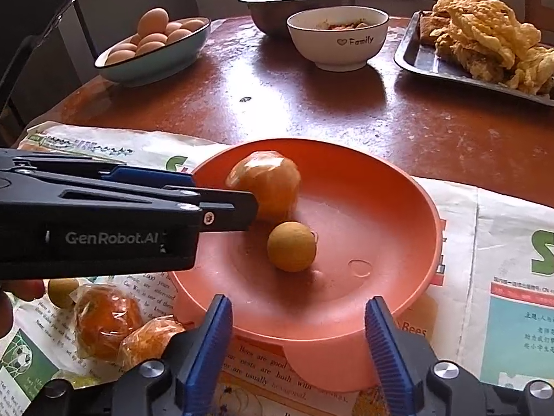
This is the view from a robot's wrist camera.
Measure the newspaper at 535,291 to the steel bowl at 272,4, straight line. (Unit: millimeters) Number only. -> 428
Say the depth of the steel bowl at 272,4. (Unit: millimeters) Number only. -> 376
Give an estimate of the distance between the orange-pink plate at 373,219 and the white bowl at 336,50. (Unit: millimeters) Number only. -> 209
